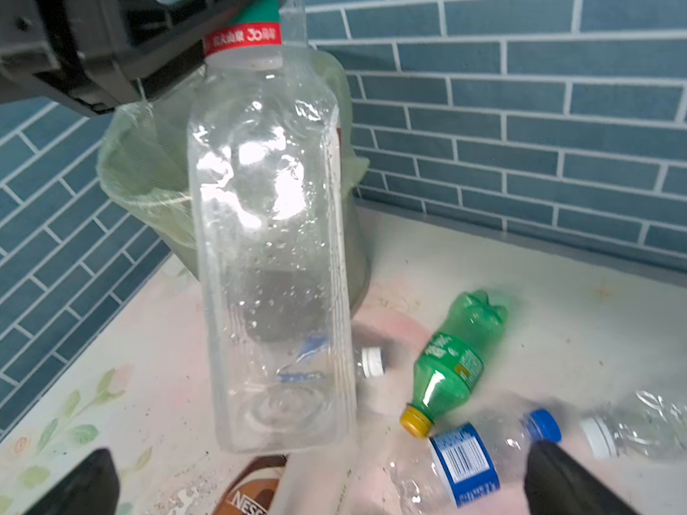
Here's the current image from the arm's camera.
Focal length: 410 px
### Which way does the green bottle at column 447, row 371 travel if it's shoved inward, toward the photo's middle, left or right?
left

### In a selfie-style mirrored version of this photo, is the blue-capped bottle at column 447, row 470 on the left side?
yes

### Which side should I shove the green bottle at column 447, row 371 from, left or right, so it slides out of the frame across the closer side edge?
left

